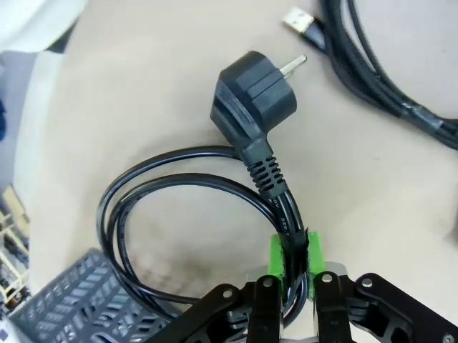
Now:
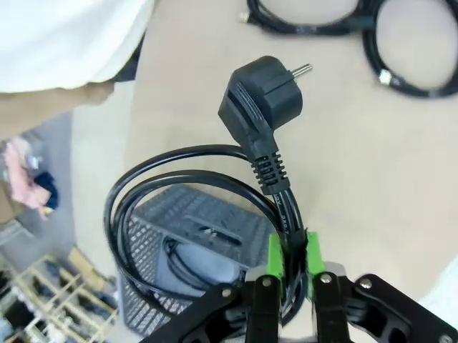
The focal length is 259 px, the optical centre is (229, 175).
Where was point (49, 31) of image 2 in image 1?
out of view
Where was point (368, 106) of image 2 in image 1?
[421, 262]
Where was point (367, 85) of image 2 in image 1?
[438, 235]
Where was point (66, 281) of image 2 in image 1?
out of view
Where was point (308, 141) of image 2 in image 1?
hidden
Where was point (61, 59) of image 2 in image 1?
out of view
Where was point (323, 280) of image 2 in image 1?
on the gripper
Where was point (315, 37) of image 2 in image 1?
[417, 131]
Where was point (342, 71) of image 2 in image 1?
[422, 205]
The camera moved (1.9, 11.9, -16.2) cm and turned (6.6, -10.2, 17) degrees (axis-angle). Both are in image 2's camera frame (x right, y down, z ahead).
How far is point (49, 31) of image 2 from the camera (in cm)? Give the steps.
In image 1: out of view, so can't triangulate
Estimated depth ≈ 21.0 cm
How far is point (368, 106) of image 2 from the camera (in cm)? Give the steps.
In image 1: (421, 262)
Lens distortion: too large to triangulate
Estimated depth ≈ 28.1 cm
